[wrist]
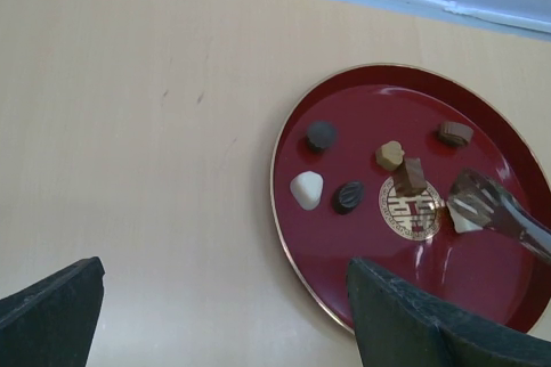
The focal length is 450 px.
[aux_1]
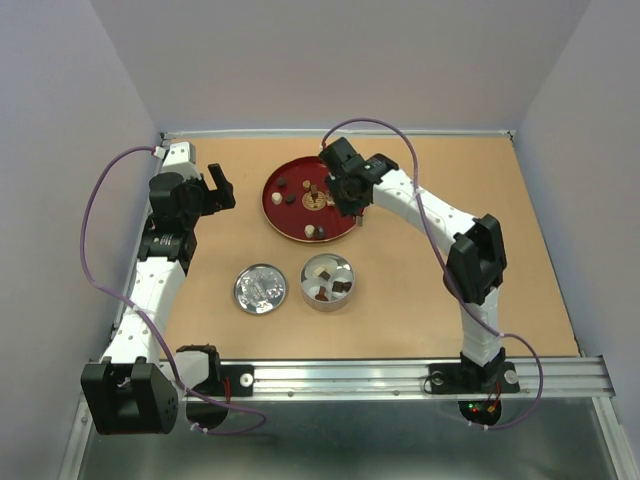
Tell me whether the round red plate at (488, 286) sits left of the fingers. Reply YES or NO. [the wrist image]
NO
